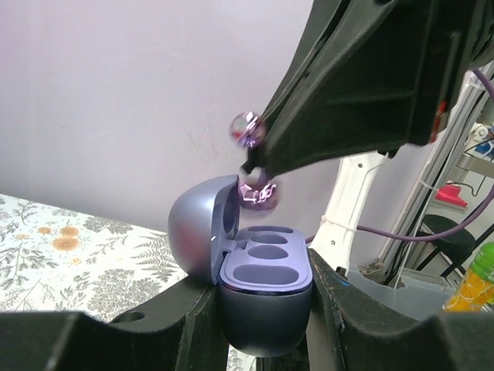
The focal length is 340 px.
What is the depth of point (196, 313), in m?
0.080
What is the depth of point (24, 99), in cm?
63.2
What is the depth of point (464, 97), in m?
0.647
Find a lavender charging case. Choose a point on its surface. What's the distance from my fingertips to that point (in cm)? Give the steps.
Where the fingertips would meet: at (268, 253), depth ~ 14.9 cm
Lavender charging case: at (257, 266), depth ~ 10.0 cm
Ahead = object depth - fingertip depth = 10.0 - 14.9 = -4.9 cm
Right of the fingertips ~ -0.3 cm
Down from the fingertips ~ -0.2 cm
Distance = sqrt(ahead**2 + right**2 + down**2) = sqrt((-4.9)**2 + (-0.3)**2 + (-0.2)**2) = 4.9 cm
